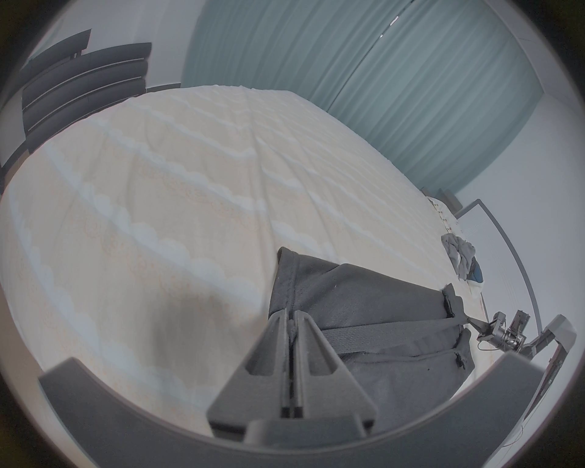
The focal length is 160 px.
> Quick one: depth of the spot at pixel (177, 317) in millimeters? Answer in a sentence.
The spot at pixel (177, 317) has a depth from the camera of 78 mm.
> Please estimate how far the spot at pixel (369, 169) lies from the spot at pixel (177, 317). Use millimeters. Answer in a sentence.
A string stretched from the spot at pixel (369, 169) to the spot at pixel (177, 317) would measure 580 mm.
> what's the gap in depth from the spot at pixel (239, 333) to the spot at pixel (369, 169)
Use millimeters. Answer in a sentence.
Behind the spot at pixel (239, 333), at a greater camera distance, sits the spot at pixel (369, 169), by 384 mm.
